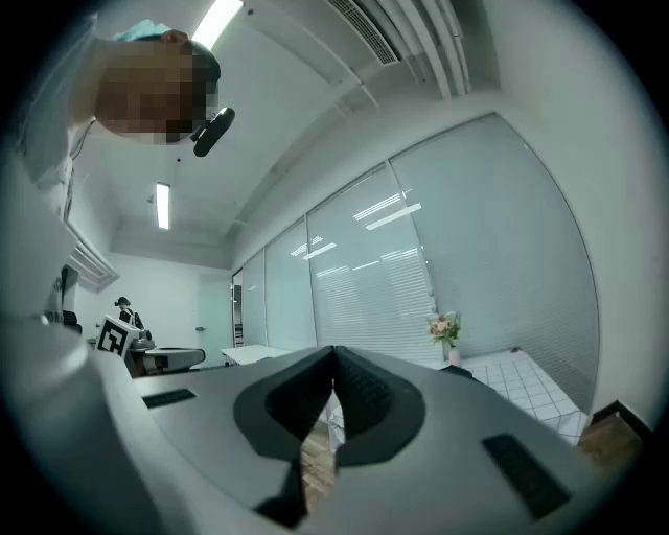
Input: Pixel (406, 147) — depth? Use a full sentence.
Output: Pixel (406, 147) lies at roughly 1.12 metres from the camera.
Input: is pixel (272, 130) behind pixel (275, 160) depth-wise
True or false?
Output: false
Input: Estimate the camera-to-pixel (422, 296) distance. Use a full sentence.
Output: The distance from the camera to pixel (422, 296) is 0.95 metres.
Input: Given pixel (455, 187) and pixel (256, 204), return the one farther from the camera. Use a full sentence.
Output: When pixel (455, 187) and pixel (256, 204) are compared by camera distance, the farther is pixel (256, 204).
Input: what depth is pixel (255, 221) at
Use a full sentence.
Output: Seen from the camera, pixel (255, 221) lies at a depth of 3.04 metres.
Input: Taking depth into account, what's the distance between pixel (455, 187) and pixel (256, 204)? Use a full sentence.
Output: In the real scene, pixel (455, 187) and pixel (256, 204) are separated by 3.41 metres, point to point.
